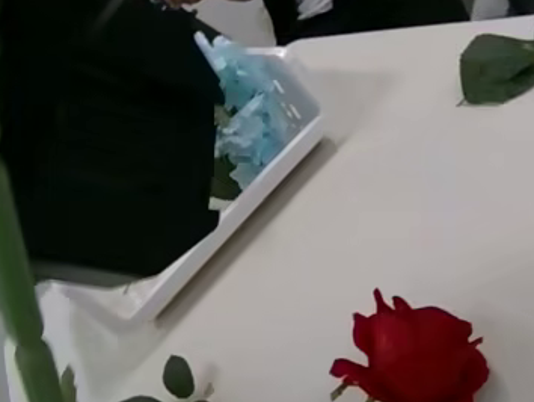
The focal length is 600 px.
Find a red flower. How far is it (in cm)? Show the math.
Pixel: (424, 367)
Edges: (353, 336), (476, 391)
Size in pixels = √((476 - 353)² + (391 - 336)²) = 135 px
Physical size ≈ 8.0 cm
Distance = focal length × physical size / size in pixels = 600 × 8.0 / 135 = 35.6 cm
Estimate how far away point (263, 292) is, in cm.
58.6
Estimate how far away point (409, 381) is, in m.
0.343
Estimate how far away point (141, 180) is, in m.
0.126
